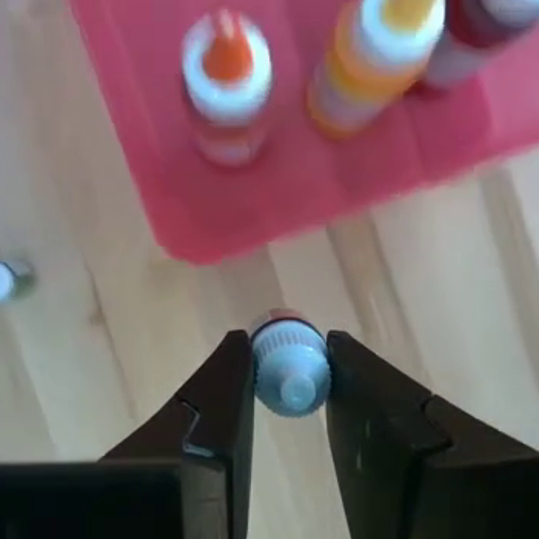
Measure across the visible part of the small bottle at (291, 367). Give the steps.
Actual size ≈ 2.0 cm
Endpoints: (287, 319), (296, 416)
Apparent size = sqrt((296 - 287)^2 + (416 - 319)^2) = 97 px
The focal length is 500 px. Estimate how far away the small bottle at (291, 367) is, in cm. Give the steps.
Depth = focal length * actual size / apparent size = 500 * 2.0 / 97 = 10.3 cm
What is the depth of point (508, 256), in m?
0.26
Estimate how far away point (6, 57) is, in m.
0.24
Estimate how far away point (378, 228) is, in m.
0.25
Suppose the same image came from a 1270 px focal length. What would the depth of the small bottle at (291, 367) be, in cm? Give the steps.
Depth = focal length * actual size / apparent size = 1270 * 2.0 / 97 = 26.2 cm
